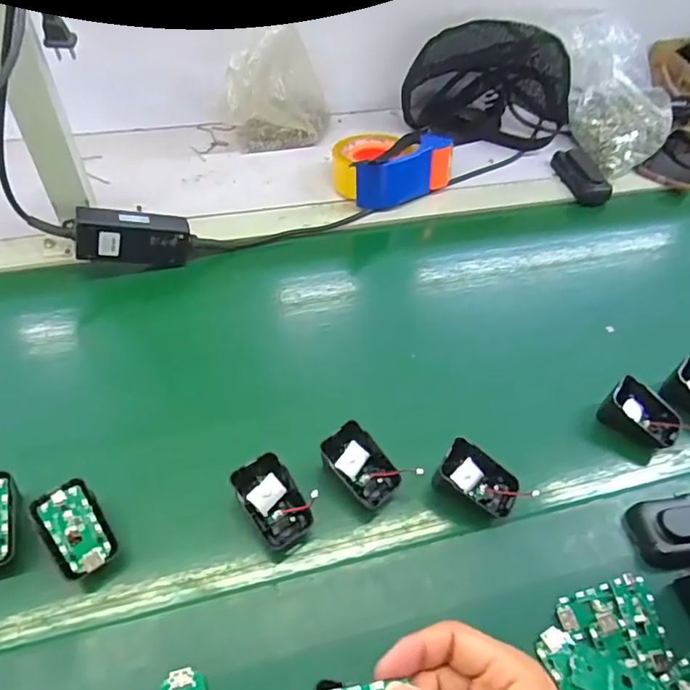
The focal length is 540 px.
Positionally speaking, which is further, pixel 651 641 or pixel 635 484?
pixel 635 484

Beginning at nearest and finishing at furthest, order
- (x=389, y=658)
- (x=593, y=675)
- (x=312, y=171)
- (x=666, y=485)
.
(x=389, y=658) → (x=593, y=675) → (x=666, y=485) → (x=312, y=171)

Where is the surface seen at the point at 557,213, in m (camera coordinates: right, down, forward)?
(0.303, -0.188, 0.774)

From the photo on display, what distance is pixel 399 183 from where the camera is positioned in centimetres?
69.9

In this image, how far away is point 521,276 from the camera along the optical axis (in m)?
0.659

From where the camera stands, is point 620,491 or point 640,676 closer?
point 640,676

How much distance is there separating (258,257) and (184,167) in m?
0.209

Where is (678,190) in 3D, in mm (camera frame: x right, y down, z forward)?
(480, -222, 781)

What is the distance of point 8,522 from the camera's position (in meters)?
0.410

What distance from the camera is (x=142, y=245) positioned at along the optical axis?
593 mm

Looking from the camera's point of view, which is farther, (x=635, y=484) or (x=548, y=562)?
(x=635, y=484)

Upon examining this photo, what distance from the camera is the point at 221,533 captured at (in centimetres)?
64.5

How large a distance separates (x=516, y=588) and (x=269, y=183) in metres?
0.585

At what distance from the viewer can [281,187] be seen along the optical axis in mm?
753

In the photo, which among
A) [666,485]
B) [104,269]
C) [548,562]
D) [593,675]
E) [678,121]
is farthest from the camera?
[678,121]

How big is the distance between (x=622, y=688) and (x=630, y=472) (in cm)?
18.8

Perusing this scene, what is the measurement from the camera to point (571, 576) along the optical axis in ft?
1.397

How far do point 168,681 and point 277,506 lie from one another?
5.43 inches

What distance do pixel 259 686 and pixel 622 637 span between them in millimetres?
265

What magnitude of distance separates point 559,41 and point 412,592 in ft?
2.499

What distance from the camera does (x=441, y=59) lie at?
761mm

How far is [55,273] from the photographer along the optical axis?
66.0 cm

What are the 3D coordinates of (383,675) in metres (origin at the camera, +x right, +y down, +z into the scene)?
(0.019, 0.160, 0.262)
